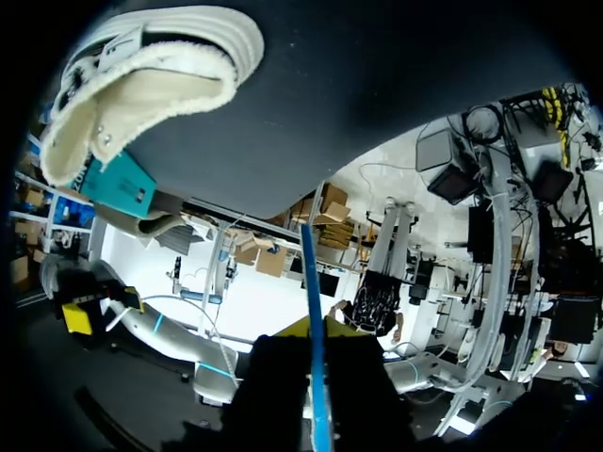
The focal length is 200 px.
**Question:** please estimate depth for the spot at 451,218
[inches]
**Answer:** The camera is 69.1 inches from the spot at 451,218.

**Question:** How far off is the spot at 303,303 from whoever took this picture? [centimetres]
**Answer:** I'd estimate 345.5 centimetres.

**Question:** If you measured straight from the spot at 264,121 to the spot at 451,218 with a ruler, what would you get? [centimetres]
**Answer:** Just about 220.5 centimetres.

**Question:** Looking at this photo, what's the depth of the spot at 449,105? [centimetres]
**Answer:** Looks like 9.4 centimetres.

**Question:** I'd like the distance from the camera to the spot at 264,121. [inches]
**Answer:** Close to 7.0 inches.

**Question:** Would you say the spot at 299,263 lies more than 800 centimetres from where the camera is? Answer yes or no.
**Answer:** no

